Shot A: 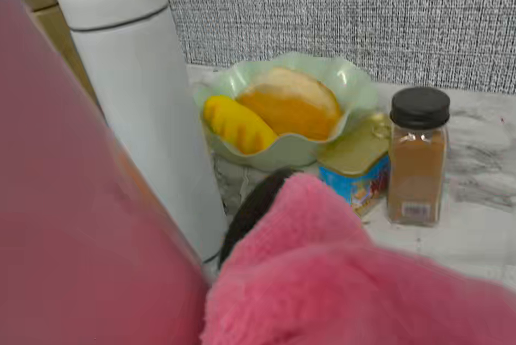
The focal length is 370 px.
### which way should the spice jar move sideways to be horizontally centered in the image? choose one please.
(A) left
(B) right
A

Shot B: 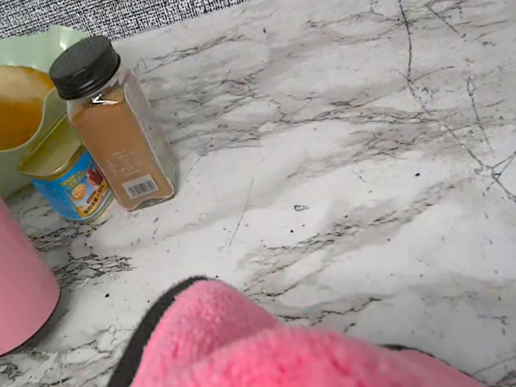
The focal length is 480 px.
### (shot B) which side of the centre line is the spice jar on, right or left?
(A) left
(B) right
A

